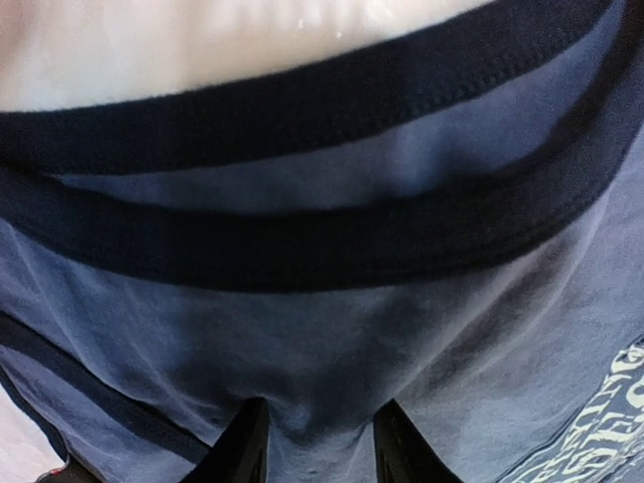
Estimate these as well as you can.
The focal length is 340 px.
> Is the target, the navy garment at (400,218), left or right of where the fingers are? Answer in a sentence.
Relative to my fingers, the navy garment at (400,218) is on my right.
